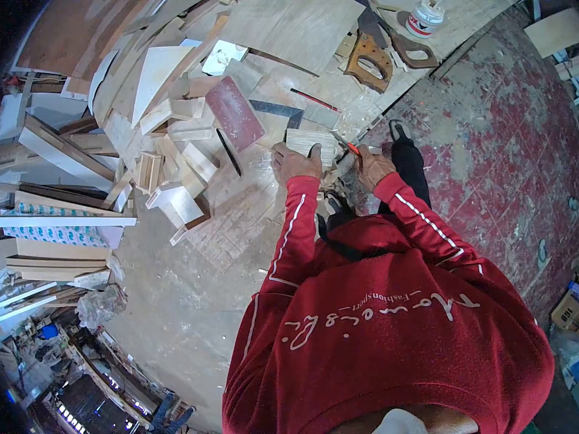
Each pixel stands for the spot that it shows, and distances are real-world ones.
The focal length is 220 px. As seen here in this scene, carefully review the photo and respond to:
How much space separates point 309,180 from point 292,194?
4.4 cm

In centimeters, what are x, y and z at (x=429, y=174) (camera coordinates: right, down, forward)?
(74.7, -23.4, 101.0)

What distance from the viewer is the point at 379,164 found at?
16.45 inches

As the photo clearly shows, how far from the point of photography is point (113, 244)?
172.4 centimetres

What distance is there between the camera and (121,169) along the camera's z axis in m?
1.507

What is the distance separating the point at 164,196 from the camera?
0.648 meters

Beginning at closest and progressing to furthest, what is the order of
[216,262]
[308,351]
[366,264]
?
[308,351] → [366,264] → [216,262]

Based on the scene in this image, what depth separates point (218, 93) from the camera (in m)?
0.492

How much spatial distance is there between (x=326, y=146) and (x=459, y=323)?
1.463 ft

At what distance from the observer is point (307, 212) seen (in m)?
0.415

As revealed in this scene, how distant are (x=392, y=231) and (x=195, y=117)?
0.599m

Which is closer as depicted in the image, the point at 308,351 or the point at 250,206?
the point at 308,351

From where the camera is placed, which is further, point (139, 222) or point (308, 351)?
point (139, 222)

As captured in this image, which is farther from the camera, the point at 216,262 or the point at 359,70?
the point at 216,262

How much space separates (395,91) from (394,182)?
26.9 cm

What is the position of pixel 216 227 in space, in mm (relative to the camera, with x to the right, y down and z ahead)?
(-219, 29, 641)

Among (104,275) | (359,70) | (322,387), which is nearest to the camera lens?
(322,387)

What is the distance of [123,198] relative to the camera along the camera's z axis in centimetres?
159.0

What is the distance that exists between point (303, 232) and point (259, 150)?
275 millimetres

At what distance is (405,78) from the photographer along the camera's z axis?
44.0cm

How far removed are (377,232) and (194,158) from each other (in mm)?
514

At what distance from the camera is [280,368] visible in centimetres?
19.4

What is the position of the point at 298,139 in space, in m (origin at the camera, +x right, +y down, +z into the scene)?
(0.020, -0.180, 0.495)
